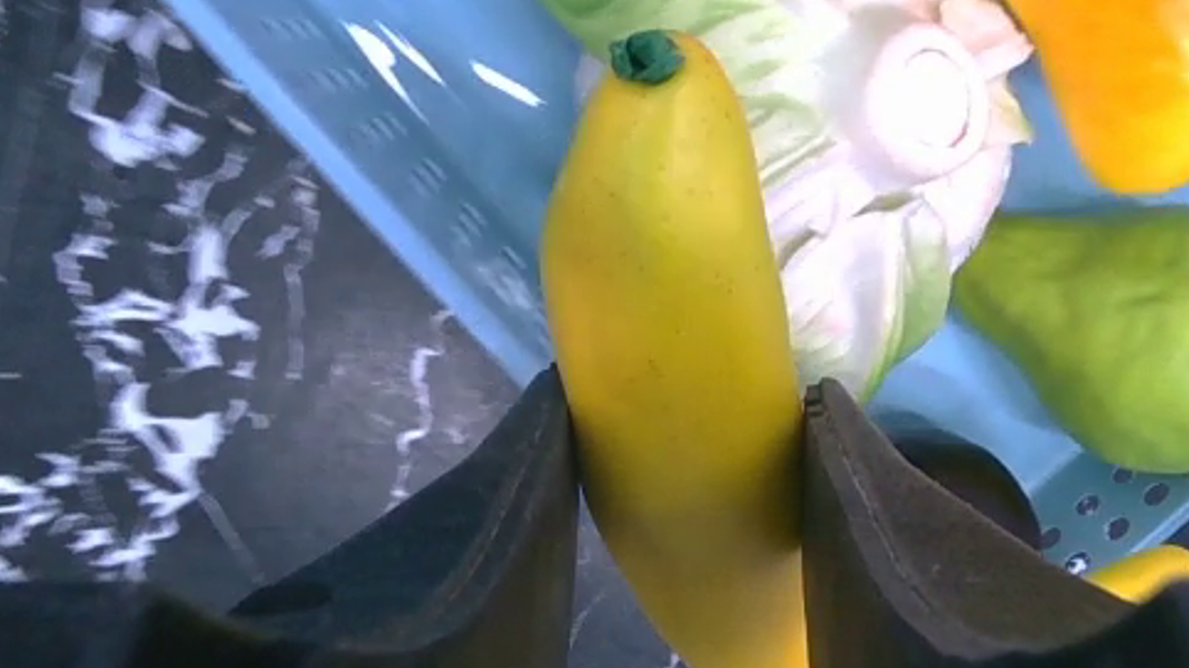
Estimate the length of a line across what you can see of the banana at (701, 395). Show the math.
Physical size: about 2.6 cm
Opposite edges: (575, 421), (796, 377)
Apparent size = sqrt((796 - 575)^2 + (421 - 377)^2) = 225 px
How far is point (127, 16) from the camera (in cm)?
27.3
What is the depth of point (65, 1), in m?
0.270
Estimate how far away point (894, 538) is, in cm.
8.8
